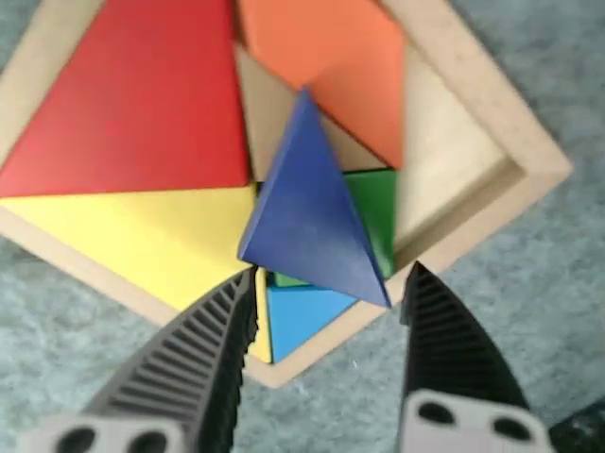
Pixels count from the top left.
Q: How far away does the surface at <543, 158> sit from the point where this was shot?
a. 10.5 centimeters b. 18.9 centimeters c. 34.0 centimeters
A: a
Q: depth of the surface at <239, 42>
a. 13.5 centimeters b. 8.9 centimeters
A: b
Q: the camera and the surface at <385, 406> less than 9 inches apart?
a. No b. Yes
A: b
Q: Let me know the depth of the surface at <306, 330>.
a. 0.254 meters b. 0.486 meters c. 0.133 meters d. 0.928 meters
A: c
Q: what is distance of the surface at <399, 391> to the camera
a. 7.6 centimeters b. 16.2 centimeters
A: b
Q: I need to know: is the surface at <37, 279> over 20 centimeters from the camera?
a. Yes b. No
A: b
